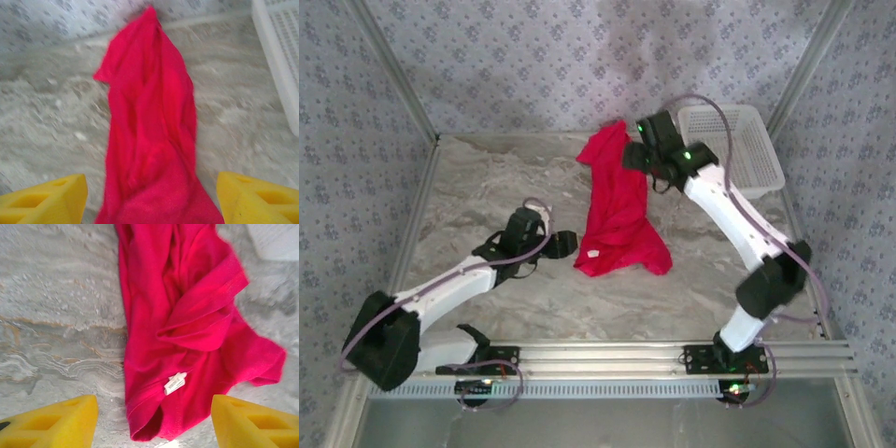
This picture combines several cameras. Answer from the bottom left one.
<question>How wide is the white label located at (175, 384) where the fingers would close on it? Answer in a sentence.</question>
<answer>To fit around the white label located at (175, 384), the fingers should spread 1.5 centimetres.</answer>
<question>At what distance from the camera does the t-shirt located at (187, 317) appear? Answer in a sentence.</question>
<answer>As far as I can tell, the t-shirt located at (187, 317) is 19.9 centimetres from the camera.</answer>
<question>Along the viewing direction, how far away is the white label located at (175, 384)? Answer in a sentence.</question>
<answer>In this image, the depth of the white label located at (175, 384) is roughly 18.4 centimetres.</answer>
